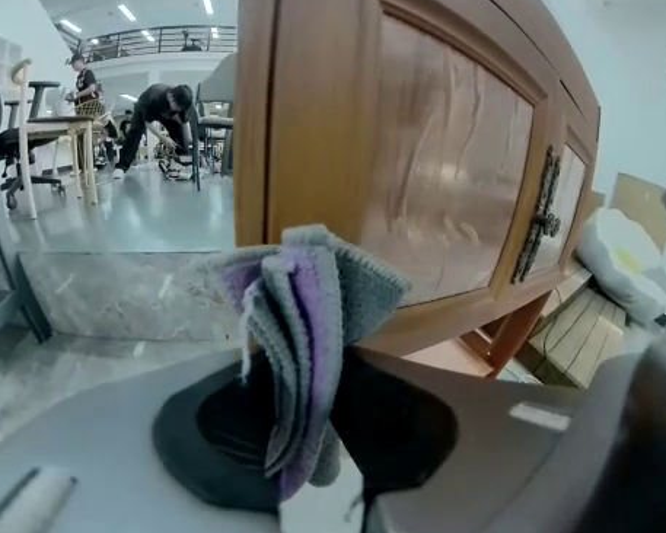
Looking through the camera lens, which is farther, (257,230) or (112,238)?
(112,238)

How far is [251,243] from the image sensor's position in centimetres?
9.4

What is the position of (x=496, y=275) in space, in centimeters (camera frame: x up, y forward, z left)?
(-1.3, 20.9, -17.1)

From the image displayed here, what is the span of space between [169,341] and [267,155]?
70.3 cm

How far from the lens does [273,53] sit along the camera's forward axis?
0.188ft

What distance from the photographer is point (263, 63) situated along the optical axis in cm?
5.8

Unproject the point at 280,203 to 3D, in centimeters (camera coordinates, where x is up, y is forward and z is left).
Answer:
(2.7, 8.9, 2.2)

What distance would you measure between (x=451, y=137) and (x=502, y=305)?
22.2 cm

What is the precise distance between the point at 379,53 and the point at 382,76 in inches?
0.45

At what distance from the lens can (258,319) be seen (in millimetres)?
75

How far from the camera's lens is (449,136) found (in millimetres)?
115

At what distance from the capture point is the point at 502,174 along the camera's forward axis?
14.9 cm

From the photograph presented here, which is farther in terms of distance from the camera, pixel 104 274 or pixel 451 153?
pixel 104 274

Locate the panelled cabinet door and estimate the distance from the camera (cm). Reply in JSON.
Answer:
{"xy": [435, 160], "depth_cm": 11.9}

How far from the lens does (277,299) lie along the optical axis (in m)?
0.077

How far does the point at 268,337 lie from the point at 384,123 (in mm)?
110

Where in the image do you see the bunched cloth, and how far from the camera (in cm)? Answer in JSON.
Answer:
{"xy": [311, 306], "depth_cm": 7.8}

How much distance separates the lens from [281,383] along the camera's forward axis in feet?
0.273

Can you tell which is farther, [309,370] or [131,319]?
[131,319]
